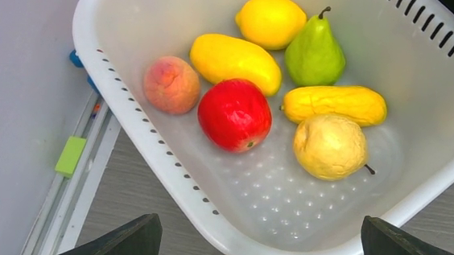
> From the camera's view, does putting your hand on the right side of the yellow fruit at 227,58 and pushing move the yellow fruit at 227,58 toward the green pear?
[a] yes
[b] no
[b]
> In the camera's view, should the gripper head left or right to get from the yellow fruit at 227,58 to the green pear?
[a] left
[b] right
[b]
